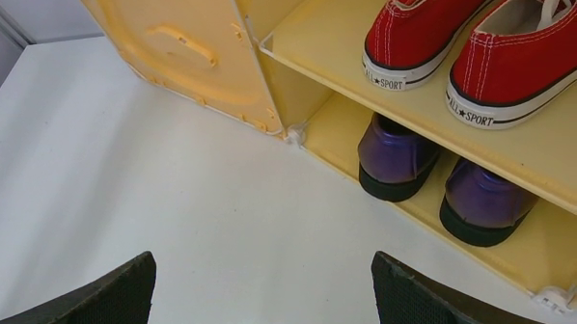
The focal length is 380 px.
> What's the distance between the gripper's fingertips and the red sneaker at column 413, row 35 in cm?
21.9
> What's the distance between the gripper's fingertips and the dark purple loafer at column 398, row 158 in cm?
26.8
